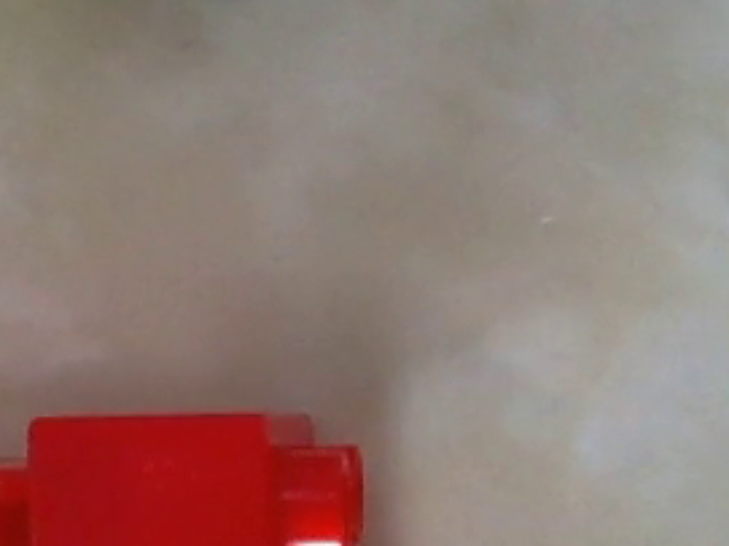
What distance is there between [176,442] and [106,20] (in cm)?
5.8

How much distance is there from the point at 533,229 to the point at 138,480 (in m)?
0.050

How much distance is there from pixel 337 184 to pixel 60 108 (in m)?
0.032

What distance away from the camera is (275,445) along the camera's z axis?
0.080m

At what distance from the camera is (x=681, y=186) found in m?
0.108

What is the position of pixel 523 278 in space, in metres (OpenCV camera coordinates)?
(0.015, 0.001, 0.108)

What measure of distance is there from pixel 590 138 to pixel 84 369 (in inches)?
2.22

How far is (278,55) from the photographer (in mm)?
114

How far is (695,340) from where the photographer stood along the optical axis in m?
0.106

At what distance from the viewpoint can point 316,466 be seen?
3.13 inches

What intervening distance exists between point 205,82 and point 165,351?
2.9cm

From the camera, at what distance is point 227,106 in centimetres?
11.4

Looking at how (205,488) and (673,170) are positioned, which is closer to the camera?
(205,488)

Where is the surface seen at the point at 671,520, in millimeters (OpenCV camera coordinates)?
(29, 24, 104)

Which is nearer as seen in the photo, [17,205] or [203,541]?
[203,541]

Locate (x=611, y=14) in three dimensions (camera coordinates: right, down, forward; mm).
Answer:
(23, -24, 110)

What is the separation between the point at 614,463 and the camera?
0.105m

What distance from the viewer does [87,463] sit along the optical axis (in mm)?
77

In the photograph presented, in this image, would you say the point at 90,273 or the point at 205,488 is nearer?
the point at 205,488

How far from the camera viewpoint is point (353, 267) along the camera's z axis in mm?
110
